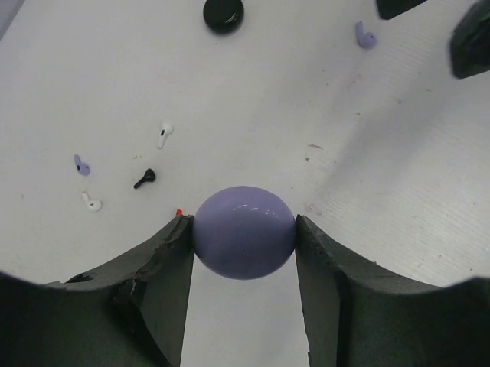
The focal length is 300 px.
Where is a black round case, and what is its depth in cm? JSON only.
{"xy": [223, 14], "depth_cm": 34.4}
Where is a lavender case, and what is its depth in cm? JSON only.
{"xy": [243, 232], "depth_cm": 12.9}
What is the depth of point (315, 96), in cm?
33.2
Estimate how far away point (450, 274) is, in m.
0.289
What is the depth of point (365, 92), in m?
0.321
